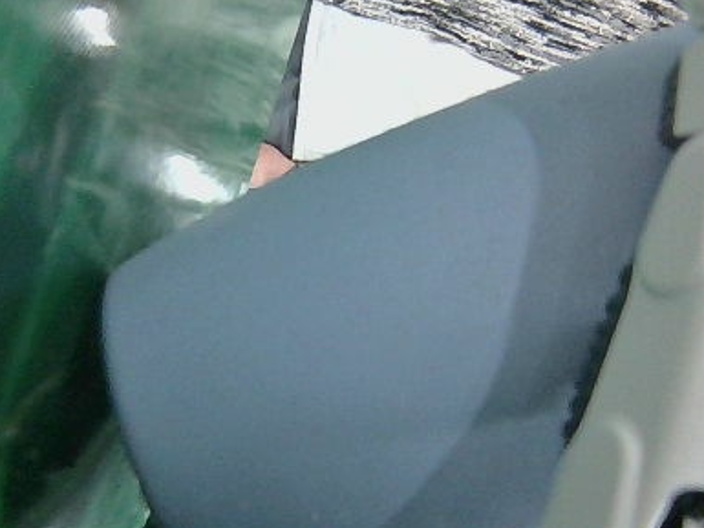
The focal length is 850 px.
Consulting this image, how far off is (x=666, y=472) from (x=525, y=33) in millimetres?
1294

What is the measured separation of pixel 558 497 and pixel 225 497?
0.082m

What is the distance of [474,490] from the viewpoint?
0.147 metres

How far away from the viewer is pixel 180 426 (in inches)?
6.38

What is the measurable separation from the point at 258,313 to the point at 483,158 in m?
0.050

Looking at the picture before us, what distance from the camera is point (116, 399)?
16.5 centimetres

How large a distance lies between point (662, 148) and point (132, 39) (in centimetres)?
9.7

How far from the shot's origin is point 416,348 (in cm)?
15.3

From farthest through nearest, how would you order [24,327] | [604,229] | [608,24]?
[608,24], [24,327], [604,229]

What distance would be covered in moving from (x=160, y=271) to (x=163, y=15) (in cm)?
5.2

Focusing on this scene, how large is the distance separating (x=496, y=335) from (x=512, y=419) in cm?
1.4

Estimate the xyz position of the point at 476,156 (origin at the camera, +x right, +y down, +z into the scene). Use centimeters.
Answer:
(2.3, -2.0, 15.9)

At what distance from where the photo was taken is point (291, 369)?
156mm

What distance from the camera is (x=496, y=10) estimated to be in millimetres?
1310

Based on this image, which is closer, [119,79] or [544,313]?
[544,313]

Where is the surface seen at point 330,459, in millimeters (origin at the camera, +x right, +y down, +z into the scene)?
(-4, 37, 159)

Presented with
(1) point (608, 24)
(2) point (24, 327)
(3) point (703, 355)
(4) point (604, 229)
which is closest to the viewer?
(3) point (703, 355)

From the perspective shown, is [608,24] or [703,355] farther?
[608,24]

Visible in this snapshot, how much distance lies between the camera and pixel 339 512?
163 mm

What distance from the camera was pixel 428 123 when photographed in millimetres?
174

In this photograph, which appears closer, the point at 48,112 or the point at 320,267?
the point at 48,112

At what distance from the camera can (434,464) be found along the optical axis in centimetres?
15.7

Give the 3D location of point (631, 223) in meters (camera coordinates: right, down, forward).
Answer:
(0.038, -0.005, 0.119)
